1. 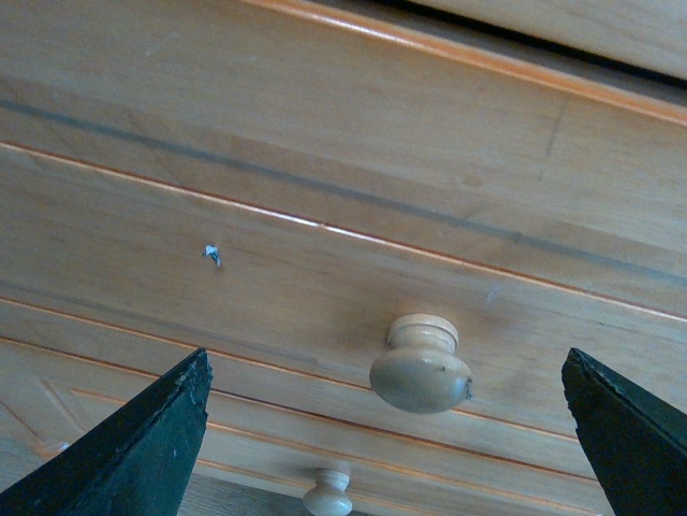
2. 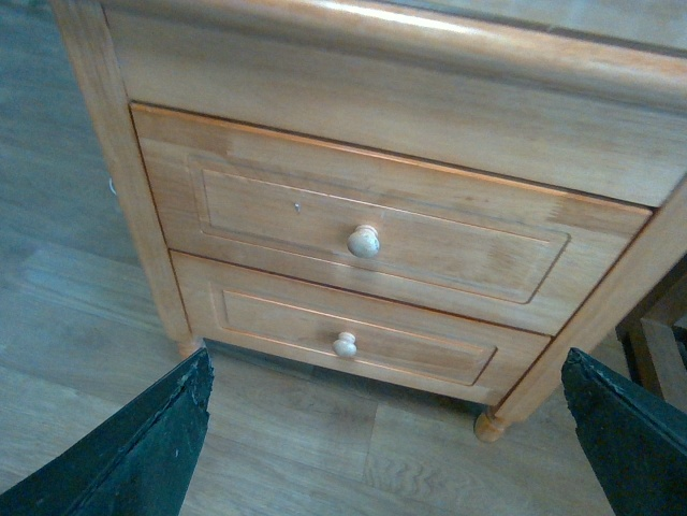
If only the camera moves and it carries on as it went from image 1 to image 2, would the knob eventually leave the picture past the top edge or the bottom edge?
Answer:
The top edge
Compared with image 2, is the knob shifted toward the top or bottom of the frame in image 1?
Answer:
Bottom
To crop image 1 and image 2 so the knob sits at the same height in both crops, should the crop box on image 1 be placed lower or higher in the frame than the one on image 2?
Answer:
Lower
